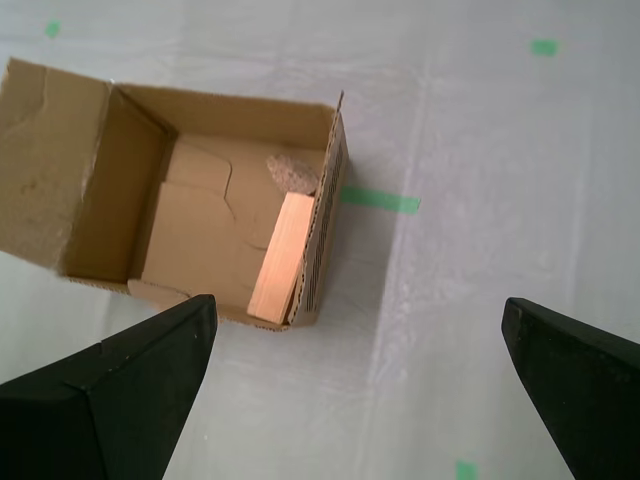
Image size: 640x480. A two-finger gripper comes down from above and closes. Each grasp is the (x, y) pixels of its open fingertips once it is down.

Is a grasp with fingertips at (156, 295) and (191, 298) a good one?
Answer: No

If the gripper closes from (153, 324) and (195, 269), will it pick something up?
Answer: Yes

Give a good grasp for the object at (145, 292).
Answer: [[162, 316], [174, 274]]

